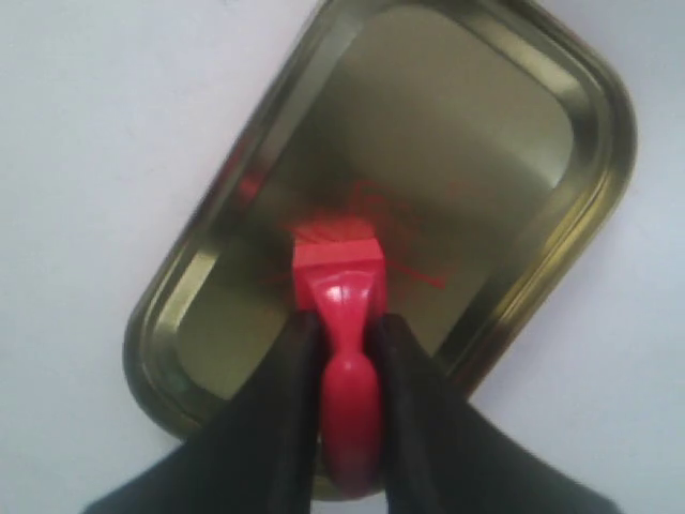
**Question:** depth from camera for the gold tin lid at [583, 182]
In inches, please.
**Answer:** 5.6 in.

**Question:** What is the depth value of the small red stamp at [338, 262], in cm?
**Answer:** 11.5 cm.

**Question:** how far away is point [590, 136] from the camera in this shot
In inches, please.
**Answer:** 5.4 in.

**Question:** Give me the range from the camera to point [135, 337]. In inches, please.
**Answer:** 5.6 in.

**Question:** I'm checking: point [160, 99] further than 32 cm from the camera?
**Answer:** No.

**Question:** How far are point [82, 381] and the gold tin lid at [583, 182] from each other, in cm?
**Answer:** 14.7 cm.

